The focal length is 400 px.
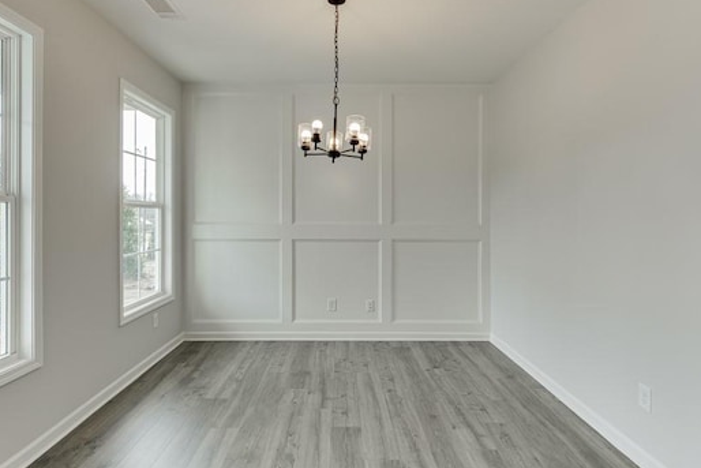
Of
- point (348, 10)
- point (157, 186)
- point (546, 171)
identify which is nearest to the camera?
point (348, 10)

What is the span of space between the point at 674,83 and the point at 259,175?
3468 mm

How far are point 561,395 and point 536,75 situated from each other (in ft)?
8.25

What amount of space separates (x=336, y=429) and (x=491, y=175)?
301 centimetres

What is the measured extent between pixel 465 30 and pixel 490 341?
10.1ft

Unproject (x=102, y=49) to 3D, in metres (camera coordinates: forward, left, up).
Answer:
(2.79, 1.79, 1.33)

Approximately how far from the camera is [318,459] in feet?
7.48

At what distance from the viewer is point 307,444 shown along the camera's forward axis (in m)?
2.42

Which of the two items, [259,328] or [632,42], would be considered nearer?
[632,42]

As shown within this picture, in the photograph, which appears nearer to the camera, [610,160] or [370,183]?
[610,160]

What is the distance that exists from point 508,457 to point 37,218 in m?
2.94

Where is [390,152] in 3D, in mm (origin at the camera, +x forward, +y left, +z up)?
(4371, -428, 891)

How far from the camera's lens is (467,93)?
4379mm

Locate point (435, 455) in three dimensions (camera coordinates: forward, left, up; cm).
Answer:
(235, -47, -123)

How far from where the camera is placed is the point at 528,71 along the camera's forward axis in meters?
3.53

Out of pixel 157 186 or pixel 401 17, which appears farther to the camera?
pixel 157 186

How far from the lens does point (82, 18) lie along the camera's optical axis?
2547 mm

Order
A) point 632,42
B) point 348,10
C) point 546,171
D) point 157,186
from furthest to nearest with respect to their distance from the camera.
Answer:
point 157,186, point 546,171, point 348,10, point 632,42

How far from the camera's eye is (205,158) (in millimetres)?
4300

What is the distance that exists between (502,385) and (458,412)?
662 millimetres

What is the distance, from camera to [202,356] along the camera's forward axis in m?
3.85

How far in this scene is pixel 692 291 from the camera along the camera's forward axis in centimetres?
197

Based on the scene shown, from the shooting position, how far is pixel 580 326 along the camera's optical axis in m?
2.85
